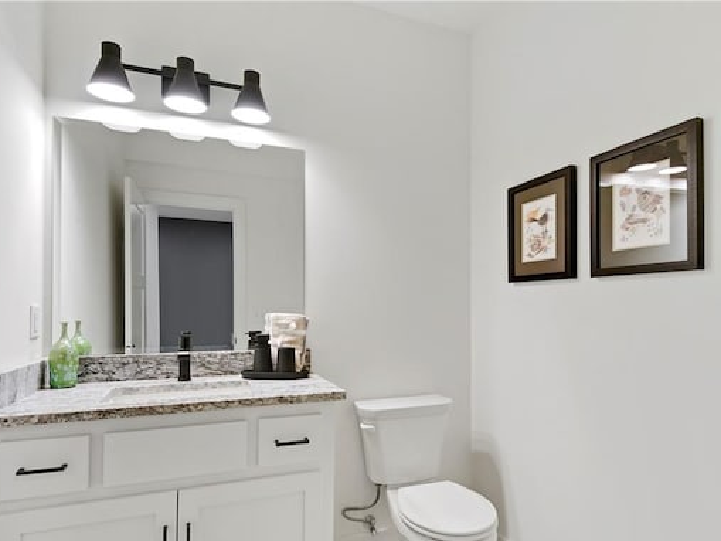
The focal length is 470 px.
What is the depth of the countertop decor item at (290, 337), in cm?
201.6
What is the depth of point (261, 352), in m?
1.975
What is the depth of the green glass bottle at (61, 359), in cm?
170.0
